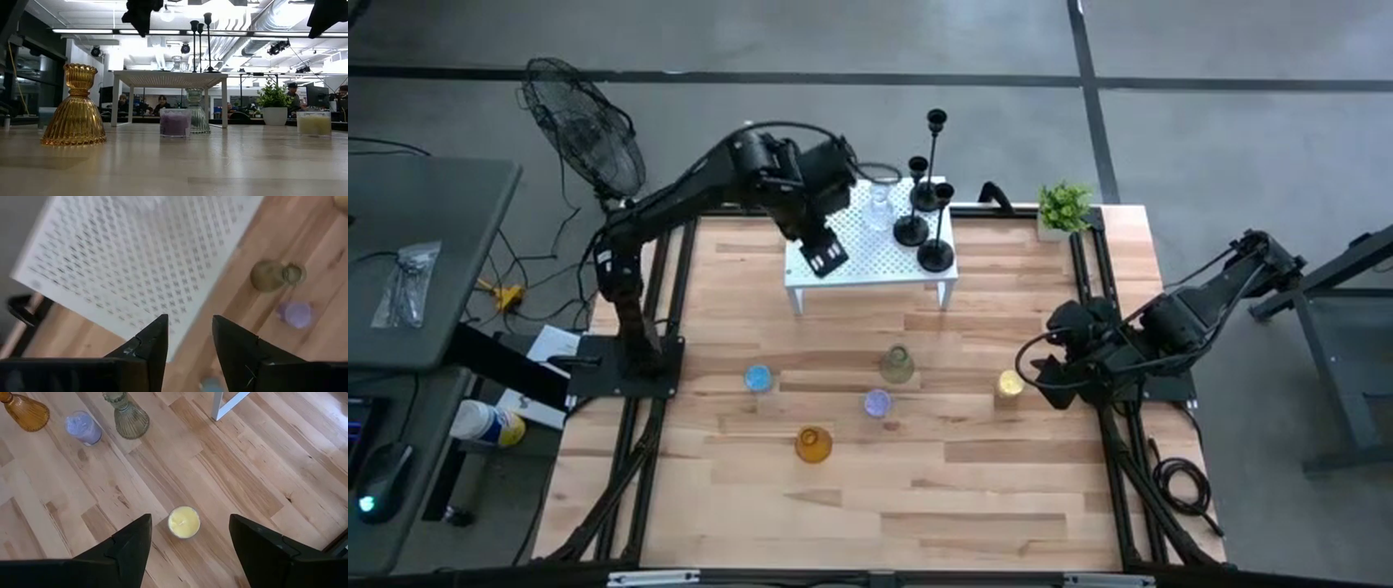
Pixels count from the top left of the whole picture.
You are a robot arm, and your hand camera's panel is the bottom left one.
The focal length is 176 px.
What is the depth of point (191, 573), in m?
0.292
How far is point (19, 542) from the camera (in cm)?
32.5
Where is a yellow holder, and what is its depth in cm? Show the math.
Pixel: (184, 522)
Edges: (167, 522), (200, 522)
Apparent size = 200 - 167 = 33 px
True size ~ 5.1 cm
Depth = focal length * true size / apparent size = 176 * 5.1 / 33 = 27.2 cm
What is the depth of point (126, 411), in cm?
30.6
